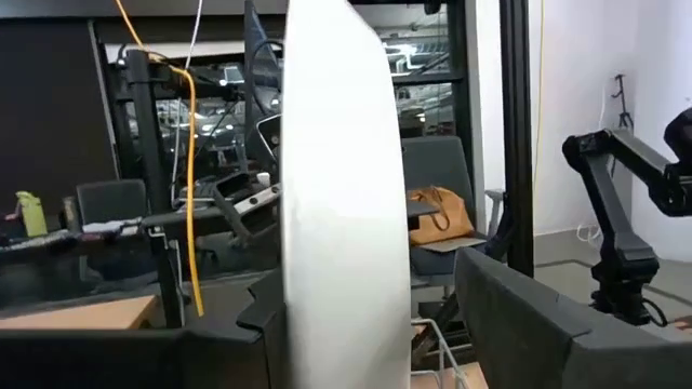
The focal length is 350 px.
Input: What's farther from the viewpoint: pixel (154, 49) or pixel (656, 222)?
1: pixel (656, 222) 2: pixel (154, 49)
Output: 2: pixel (154, 49)
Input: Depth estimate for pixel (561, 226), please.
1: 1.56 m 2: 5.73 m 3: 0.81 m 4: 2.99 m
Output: 4: 2.99 m
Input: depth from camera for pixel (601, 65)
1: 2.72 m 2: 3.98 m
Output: 1: 2.72 m
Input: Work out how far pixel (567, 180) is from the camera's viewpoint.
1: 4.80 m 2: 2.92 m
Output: 2: 2.92 m
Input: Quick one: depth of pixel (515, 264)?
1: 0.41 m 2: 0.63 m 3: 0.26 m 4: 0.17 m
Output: 2: 0.63 m
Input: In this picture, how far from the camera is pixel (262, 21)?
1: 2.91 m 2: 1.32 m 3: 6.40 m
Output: 1: 2.91 m
